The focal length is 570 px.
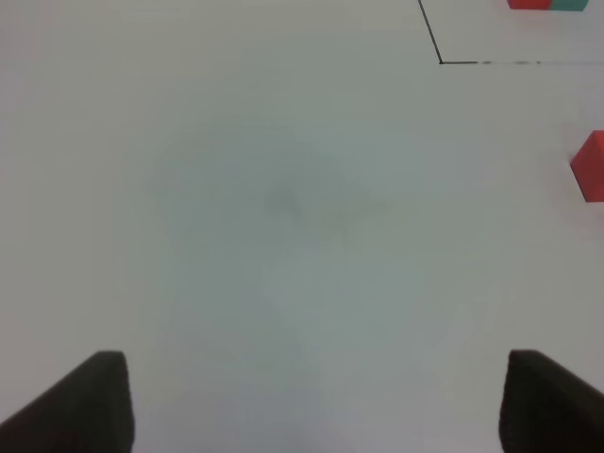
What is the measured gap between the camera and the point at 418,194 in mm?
437

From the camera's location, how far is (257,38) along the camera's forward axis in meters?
0.527

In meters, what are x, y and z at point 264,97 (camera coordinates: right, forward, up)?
(-0.031, 0.486, 0.106)

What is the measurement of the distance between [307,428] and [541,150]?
0.294m

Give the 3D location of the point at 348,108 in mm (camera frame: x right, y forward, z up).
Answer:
(40, 484, 97)

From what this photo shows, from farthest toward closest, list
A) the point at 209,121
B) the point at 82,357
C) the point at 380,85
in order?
the point at 380,85 → the point at 209,121 → the point at 82,357

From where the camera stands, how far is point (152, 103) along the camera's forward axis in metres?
0.474

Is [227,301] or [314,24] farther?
[314,24]

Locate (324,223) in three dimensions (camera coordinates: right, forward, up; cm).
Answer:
(1.7, 41.8, 0.0)

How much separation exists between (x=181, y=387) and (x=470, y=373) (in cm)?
17.8

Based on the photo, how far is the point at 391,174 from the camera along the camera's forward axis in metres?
0.448

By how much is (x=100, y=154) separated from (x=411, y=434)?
0.980 feet

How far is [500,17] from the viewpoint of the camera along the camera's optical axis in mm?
563

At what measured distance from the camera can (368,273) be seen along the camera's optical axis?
0.397 metres

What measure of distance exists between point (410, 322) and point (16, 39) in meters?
0.414

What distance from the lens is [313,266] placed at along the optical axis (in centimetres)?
39.7

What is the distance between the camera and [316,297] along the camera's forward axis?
0.384 meters

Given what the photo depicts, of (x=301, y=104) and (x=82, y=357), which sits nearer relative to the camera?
(x=82, y=357)

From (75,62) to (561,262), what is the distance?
0.421 metres

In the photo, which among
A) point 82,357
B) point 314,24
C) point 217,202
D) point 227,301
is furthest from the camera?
point 314,24

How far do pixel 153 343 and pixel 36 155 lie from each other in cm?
18.4

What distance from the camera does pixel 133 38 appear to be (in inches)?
20.34
